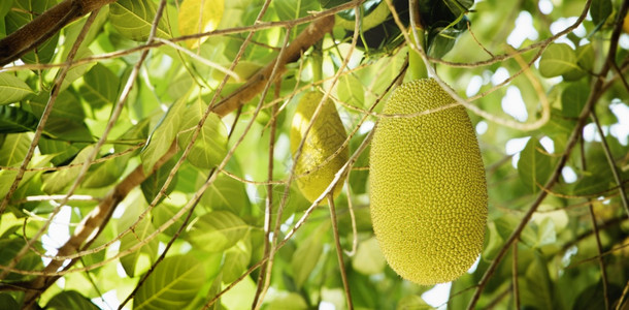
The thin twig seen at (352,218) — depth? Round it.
Looks like 183 centimetres.

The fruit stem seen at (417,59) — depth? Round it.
Looks like 179 centimetres.

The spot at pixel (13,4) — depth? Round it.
Looks like 174 centimetres.

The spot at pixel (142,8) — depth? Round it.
Looks like 173 centimetres.

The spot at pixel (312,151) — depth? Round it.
Looks like 186 centimetres.

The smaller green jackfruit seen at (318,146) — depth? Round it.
Looks like 186 centimetres.

